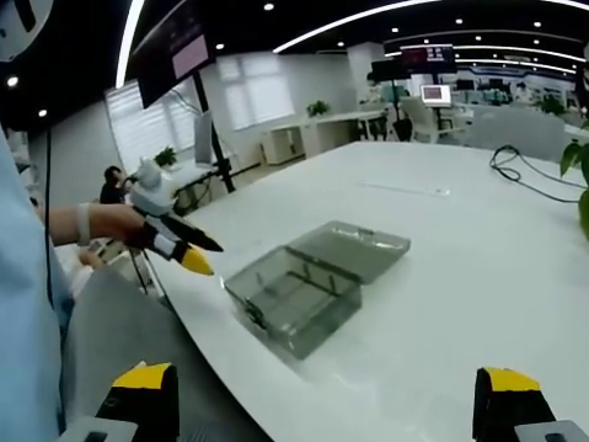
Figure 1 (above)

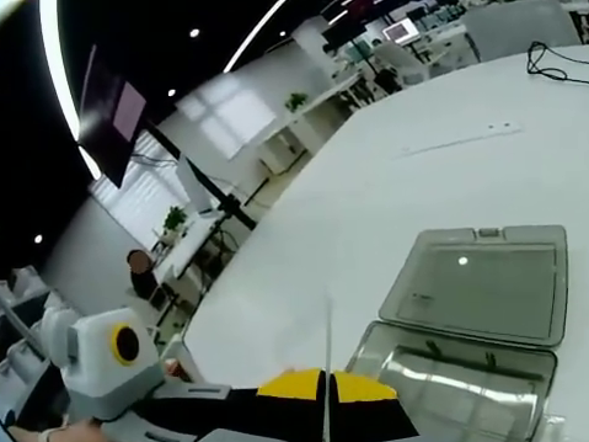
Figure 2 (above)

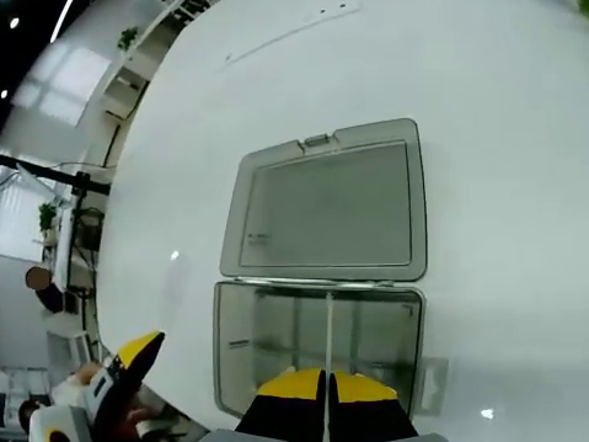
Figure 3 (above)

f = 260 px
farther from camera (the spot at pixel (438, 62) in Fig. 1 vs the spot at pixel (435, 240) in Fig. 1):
the spot at pixel (438, 62) in Fig. 1
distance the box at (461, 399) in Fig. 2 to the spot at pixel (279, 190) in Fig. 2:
411 cm
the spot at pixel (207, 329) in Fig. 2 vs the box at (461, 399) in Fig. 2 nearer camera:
the box at (461, 399) in Fig. 2
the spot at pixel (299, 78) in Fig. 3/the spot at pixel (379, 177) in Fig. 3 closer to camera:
the spot at pixel (379, 177) in Fig. 3
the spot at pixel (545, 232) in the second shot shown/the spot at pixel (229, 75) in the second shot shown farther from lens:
the spot at pixel (229, 75) in the second shot shown
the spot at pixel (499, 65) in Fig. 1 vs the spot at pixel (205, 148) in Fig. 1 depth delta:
288 cm
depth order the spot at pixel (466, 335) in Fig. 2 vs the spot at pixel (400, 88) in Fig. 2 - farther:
the spot at pixel (400, 88) in Fig. 2
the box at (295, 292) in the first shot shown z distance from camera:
37 cm
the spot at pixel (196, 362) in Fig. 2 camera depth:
49 cm
